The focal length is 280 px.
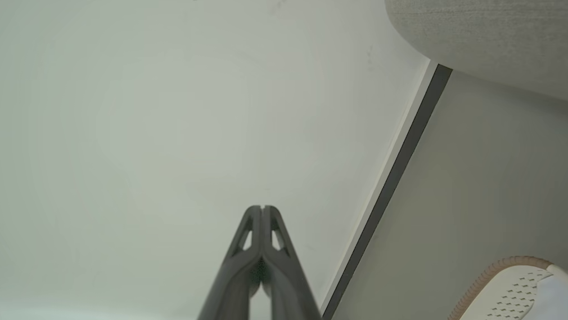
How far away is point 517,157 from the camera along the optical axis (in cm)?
51.1

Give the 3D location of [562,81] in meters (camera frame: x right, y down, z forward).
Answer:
(0.214, -0.060, 0.223)

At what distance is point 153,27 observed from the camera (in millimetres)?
580

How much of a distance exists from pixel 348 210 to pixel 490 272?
489 millimetres

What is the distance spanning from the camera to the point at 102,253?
2.621 ft

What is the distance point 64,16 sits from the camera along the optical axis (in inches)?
21.54

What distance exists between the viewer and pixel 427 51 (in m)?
0.377

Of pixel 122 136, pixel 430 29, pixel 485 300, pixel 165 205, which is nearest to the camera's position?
pixel 430 29

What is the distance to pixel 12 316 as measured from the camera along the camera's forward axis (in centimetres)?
86.7

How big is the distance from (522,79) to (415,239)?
0.541 meters

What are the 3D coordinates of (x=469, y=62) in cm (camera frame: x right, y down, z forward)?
(19.6, -10.3, 31.3)

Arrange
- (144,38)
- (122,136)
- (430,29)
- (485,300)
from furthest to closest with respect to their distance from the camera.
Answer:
(122,136)
(144,38)
(485,300)
(430,29)

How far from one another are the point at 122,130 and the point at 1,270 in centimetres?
69.4

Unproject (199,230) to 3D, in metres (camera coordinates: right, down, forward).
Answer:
(-0.259, 0.212, 0.808)

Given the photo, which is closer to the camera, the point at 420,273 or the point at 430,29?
the point at 430,29

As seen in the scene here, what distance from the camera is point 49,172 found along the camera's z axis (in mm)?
670

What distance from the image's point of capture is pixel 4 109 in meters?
0.596

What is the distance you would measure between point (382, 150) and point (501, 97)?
10.82 inches

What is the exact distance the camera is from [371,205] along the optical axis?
833mm

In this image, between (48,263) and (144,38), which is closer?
(144,38)

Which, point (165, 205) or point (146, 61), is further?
point (165, 205)

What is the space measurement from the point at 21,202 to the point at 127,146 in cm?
36.9

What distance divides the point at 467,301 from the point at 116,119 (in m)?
0.777
